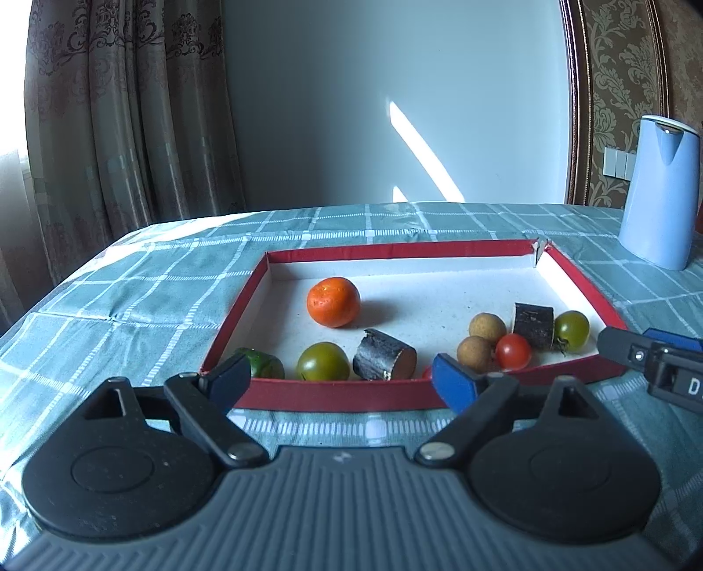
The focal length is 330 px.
Looking at this photo, is the spot at (x=400, y=367) farther from the camera than the spot at (x=283, y=238)? Yes or no?
Answer: No.
What's the z-distance of the spot at (x=152, y=69) from the camera? In millimeters, please. Tell me briefly.
Answer: 712 mm.
Find the depth of the spot at (x=430, y=251). In millimeters, please. Answer in a sentence.
Answer: The spot at (x=430, y=251) sits about 342 mm away.
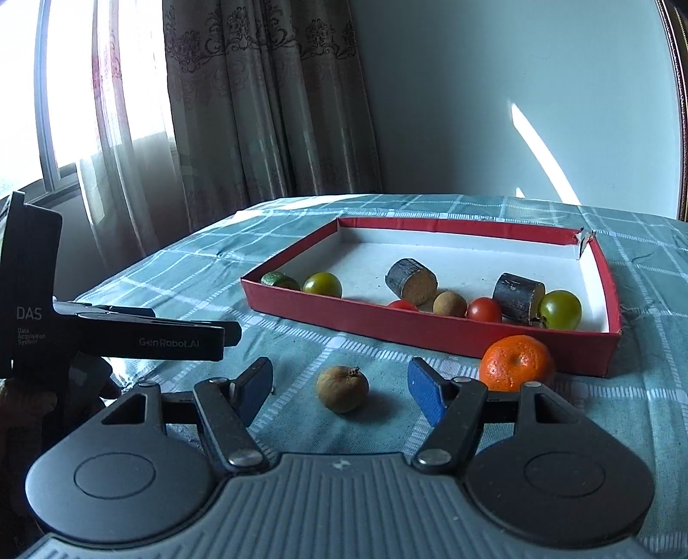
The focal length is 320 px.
Looking at this photo, is the spot at (x=434, y=406) farther from the camera than the spot at (x=436, y=259)? Yes or no?
Answer: No.
What's the z-distance of the spot at (x=173, y=237) from the camera? In millimeters, please. Tell me briefly.
Answer: 905 mm.
Find the depth of the spot at (x=218, y=175). In millimeters, please. Answer in a sentence.
Answer: The spot at (x=218, y=175) sits about 974 mm away.
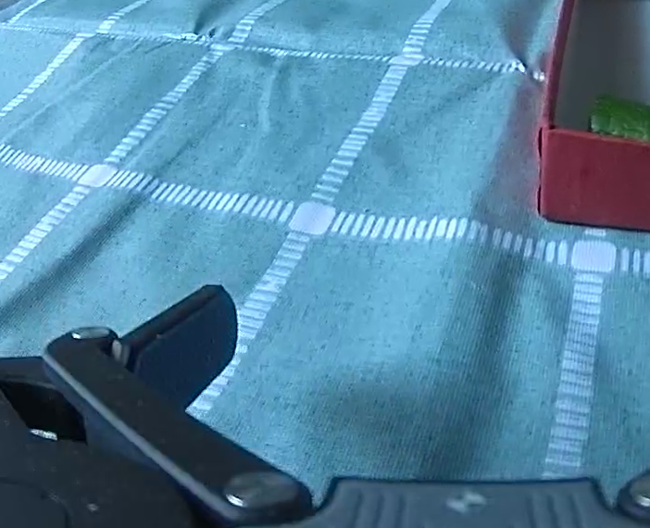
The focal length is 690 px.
Looking at this photo, is the spot at (x=73, y=248) farther from the camera than the spot at (x=452, y=320)? Yes or no?
Answer: Yes.
What's the z-distance of the spot at (x=624, y=85) from the camera? In millimeters, please. Tell me briefly.
Answer: 251 mm.
Find the depth of the spot at (x=617, y=300). In millimeters, please. Answer in a sentence.
Answer: The spot at (x=617, y=300) sits about 178 mm away.
